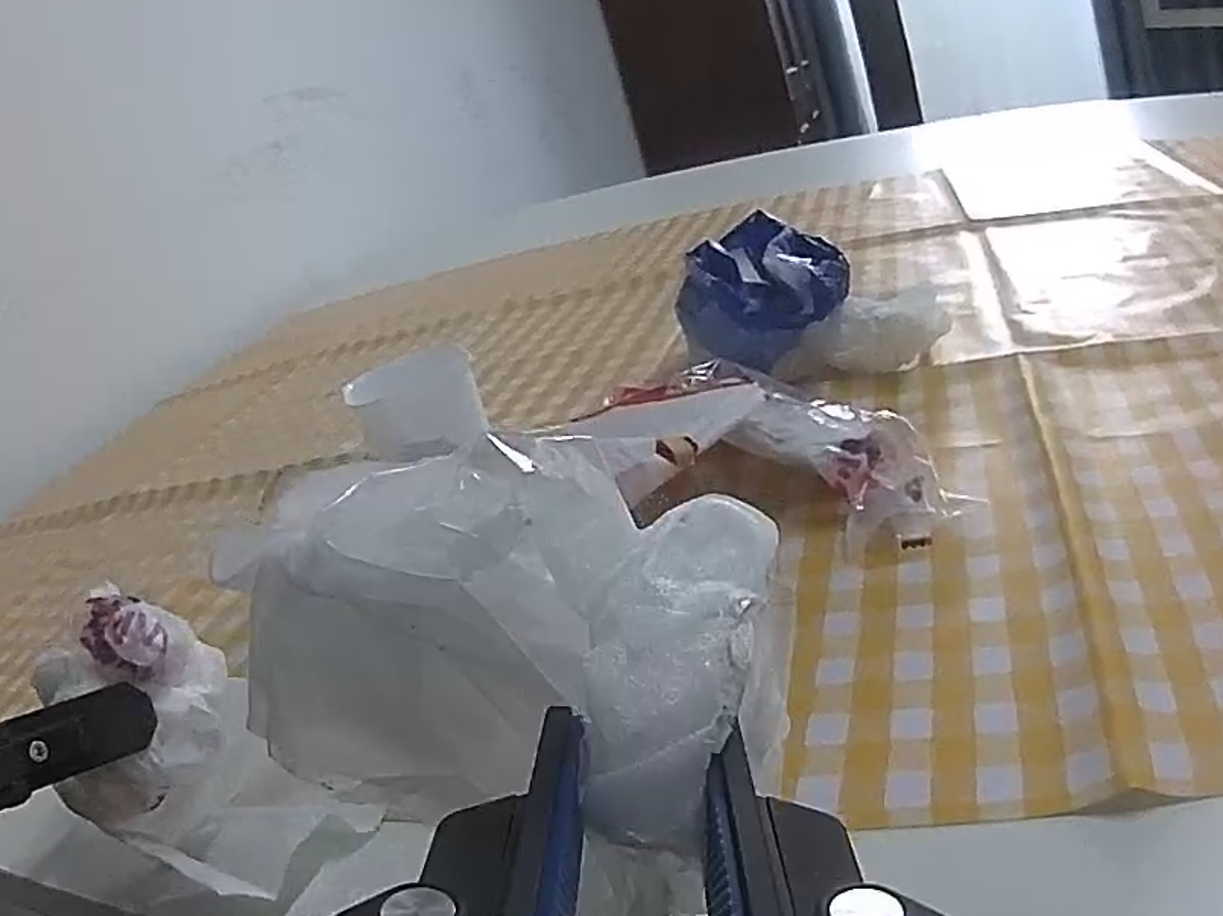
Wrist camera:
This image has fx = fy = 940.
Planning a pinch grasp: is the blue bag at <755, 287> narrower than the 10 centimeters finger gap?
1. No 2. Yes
2
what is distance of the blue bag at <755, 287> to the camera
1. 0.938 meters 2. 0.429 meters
2
